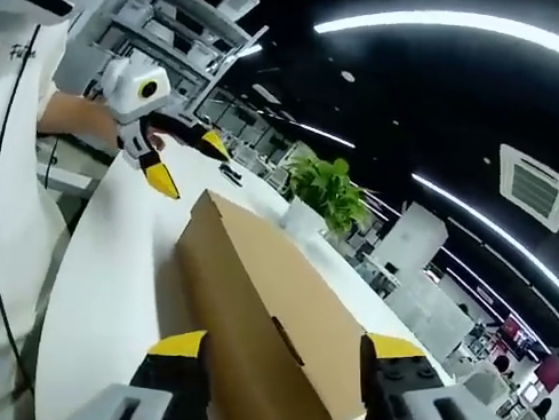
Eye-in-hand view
- When the cardboard box located at (285,338) is moved over to the green plant, does it end up farther from the camera or closer to it?
= farther
- Down or up in the picture: which way must the cardboard box located at (285,338) go to end up at the green plant?
= up
